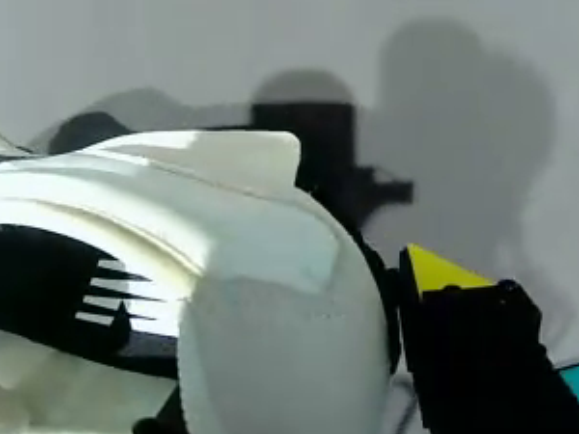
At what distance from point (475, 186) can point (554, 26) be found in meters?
0.135

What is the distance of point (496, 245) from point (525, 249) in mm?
25

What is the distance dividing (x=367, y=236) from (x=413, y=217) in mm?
35

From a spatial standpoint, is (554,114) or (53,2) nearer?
(554,114)

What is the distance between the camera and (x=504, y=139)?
0.840 ft

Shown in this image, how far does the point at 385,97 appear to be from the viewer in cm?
26.1

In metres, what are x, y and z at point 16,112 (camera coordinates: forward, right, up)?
(0.309, -0.255, 0.071)

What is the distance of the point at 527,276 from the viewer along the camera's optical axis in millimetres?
280

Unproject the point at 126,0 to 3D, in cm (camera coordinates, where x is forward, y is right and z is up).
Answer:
(26.9, -13.5, 15.4)

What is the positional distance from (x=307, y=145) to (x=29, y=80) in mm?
255

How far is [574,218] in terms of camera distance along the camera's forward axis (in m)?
0.263

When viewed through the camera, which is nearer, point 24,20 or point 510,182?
point 510,182

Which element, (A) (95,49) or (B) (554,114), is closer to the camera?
(B) (554,114)

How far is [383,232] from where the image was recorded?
286 millimetres

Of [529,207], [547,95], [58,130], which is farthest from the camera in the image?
[58,130]

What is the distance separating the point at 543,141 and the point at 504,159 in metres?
0.034

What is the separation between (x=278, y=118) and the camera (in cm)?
27.5

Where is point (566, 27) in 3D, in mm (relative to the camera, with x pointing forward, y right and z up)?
(226, 202, 130)

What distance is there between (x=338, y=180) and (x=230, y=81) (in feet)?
0.333

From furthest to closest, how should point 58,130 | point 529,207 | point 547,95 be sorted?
point 58,130 → point 529,207 → point 547,95

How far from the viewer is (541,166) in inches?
10.12

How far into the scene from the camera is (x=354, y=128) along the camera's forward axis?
0.269 meters

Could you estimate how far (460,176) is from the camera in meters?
0.268
